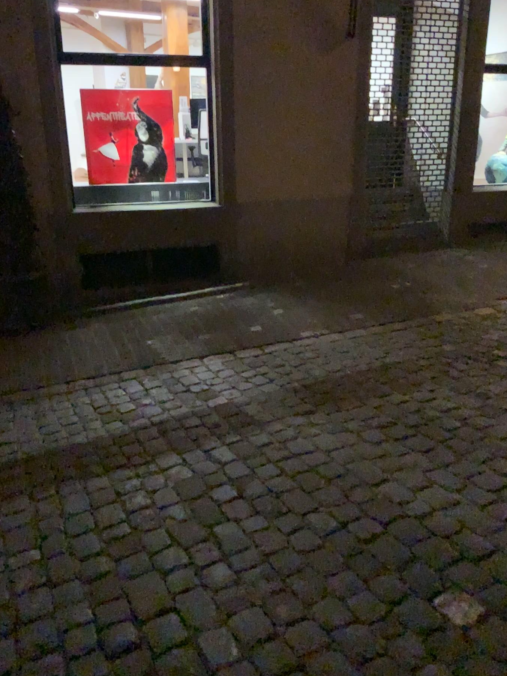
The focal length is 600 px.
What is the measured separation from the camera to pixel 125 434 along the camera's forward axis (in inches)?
132

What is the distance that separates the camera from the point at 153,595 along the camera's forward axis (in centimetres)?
205

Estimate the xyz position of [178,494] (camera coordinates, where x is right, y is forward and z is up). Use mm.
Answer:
(-336, 2689, -702)

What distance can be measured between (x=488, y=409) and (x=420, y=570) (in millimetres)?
1438

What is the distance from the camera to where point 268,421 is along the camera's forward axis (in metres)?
3.37

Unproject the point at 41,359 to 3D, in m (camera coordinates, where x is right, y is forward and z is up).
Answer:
(-1.67, 4.69, -0.17)

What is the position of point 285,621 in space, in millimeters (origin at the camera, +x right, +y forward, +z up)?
(101, 1887, -888)

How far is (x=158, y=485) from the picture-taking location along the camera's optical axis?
9.12 feet

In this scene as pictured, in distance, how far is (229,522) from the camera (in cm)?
245

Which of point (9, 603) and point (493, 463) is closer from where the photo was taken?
point (9, 603)

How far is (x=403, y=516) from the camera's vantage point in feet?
7.79

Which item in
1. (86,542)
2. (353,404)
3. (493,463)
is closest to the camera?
(86,542)

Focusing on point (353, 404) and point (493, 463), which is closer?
point (493, 463)

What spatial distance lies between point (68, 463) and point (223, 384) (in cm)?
122

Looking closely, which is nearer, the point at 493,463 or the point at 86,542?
the point at 86,542

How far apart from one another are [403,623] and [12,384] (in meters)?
3.30

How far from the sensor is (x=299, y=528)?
2.37 metres

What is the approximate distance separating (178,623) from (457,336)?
325 cm

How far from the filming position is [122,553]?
2.30m

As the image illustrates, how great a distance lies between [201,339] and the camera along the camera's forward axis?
193 inches

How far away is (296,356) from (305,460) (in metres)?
1.57

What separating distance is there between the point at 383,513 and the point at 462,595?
51 cm

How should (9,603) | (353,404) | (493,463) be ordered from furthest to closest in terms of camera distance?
(353,404) → (493,463) → (9,603)
